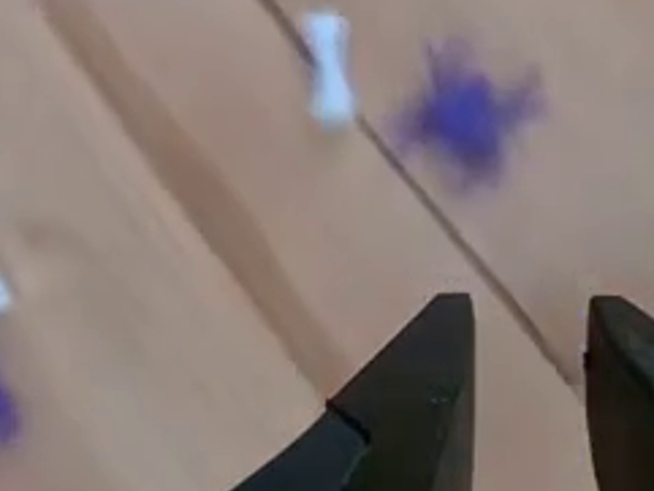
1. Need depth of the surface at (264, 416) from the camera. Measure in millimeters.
198 millimeters
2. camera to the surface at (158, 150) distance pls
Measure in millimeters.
210 millimeters
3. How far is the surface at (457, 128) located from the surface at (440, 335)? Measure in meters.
0.099 meters
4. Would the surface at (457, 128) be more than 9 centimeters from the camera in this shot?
yes
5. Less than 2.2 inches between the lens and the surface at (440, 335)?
no
